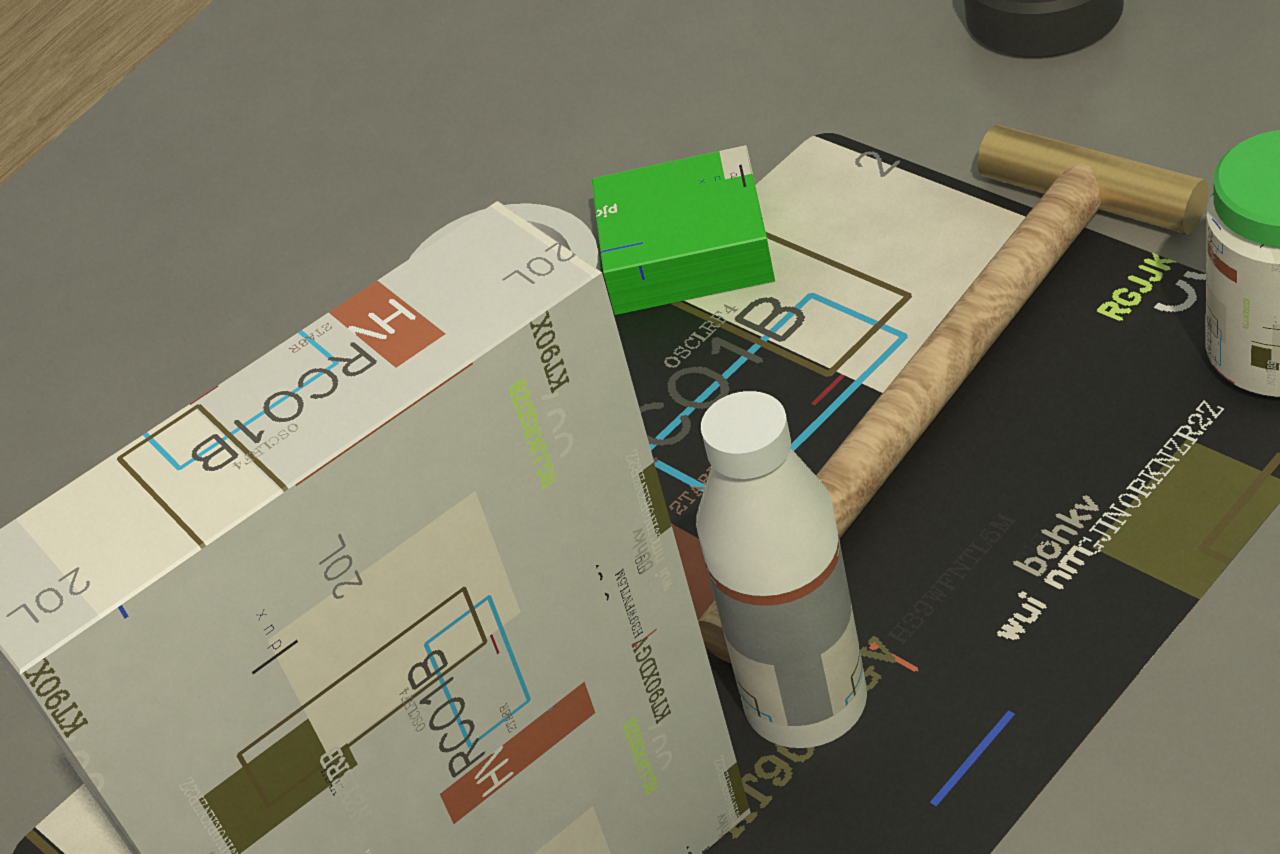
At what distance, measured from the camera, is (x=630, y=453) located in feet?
2.048

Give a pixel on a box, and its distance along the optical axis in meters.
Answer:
(681,230), 0.982 meters

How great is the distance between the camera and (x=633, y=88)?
112.3 centimetres

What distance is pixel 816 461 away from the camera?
898 mm

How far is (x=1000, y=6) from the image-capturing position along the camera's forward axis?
1055 mm

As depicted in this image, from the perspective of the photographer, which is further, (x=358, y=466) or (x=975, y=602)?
(x=975, y=602)

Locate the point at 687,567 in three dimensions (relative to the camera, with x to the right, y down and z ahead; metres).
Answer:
(0.021, 0.061, 0.869)

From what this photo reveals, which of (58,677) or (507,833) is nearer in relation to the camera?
(58,677)

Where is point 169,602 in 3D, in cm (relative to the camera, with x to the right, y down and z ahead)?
(-12.5, 4.7, 53.2)

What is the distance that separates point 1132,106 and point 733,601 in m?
0.432

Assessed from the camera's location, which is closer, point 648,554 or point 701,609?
point 648,554

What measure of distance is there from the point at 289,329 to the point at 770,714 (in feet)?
1.248

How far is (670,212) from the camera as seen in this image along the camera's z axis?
3.258 feet

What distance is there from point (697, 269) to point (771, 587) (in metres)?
0.289

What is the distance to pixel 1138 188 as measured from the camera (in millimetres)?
948

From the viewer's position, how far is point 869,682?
2.650ft

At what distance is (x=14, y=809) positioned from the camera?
2.782 ft

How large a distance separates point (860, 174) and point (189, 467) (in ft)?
1.818
